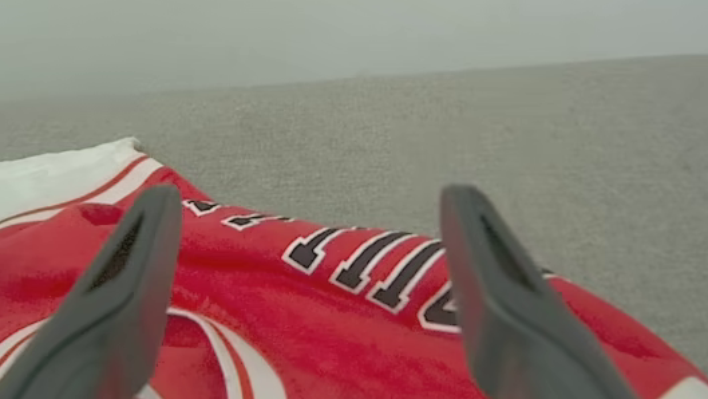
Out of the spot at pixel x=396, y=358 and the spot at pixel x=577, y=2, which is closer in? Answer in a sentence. Between the spot at pixel x=396, y=358 and the spot at pixel x=577, y=2, the one closer to the camera is the spot at pixel x=396, y=358.
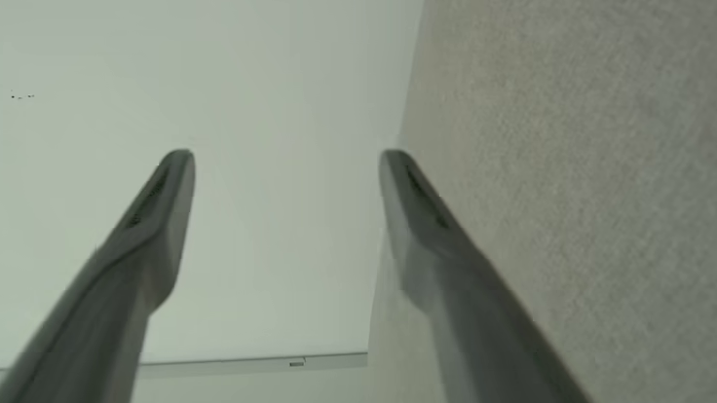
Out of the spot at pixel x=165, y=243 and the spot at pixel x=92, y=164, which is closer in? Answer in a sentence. Between the spot at pixel x=165, y=243 and the spot at pixel x=92, y=164, the one closer to the camera is the spot at pixel x=165, y=243.
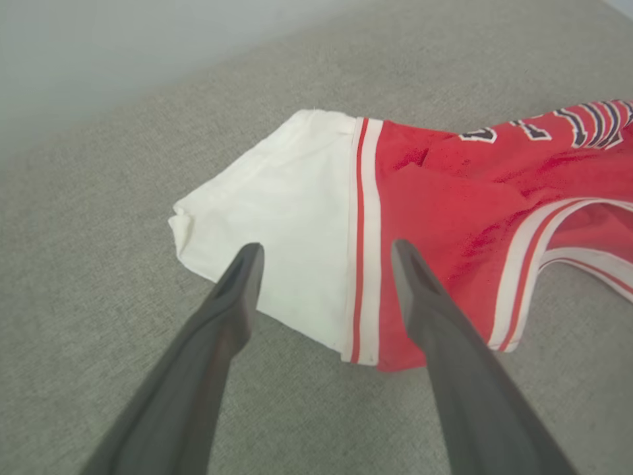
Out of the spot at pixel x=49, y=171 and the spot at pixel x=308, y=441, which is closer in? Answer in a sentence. Between the spot at pixel x=49, y=171 and the spot at pixel x=308, y=441, the one closer to the camera is the spot at pixel x=308, y=441.
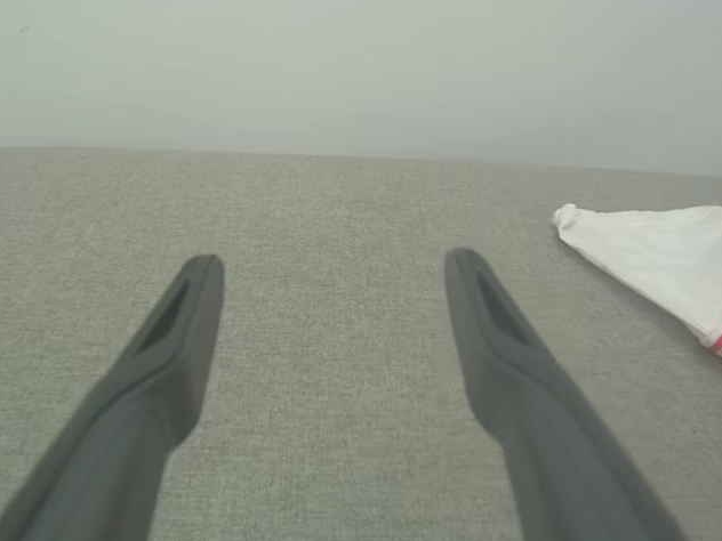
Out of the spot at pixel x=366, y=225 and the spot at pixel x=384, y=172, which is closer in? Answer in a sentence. Between the spot at pixel x=366, y=225 and the spot at pixel x=384, y=172, the one closer to the camera is the spot at pixel x=366, y=225.
